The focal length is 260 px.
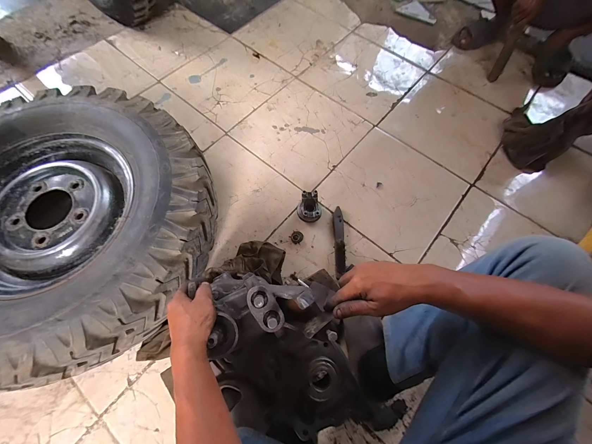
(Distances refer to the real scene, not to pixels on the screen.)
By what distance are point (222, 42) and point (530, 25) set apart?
1.338 m

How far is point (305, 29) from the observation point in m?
1.191

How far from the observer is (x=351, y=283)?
0.384 meters

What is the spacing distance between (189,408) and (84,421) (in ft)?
1.823

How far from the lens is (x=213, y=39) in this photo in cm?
115.8

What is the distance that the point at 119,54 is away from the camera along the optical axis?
109.6 cm

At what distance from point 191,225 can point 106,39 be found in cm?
114.7

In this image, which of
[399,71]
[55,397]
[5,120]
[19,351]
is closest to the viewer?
[19,351]

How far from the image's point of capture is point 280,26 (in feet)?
3.870

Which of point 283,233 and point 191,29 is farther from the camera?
point 191,29

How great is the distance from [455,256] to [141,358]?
0.944 meters

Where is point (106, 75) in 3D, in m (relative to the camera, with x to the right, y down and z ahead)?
(-0.766, -0.591, 1.033)

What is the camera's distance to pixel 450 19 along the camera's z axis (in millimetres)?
1223

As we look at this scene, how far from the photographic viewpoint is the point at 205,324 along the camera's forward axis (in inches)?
14.65

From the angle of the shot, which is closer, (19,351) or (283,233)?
(19,351)

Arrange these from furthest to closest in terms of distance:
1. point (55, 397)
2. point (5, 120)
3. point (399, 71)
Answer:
point (399, 71), point (5, 120), point (55, 397)

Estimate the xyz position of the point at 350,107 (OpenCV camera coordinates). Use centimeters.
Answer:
(21.6, -45.6, 101.7)

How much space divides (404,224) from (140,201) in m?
0.742

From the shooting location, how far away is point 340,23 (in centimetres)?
125.3

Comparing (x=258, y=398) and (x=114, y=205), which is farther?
(x=114, y=205)

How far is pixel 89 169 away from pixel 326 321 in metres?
0.725

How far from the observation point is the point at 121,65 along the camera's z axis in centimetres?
106.7

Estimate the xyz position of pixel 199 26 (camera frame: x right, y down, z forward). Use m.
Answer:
(-0.450, -0.910, 1.190)
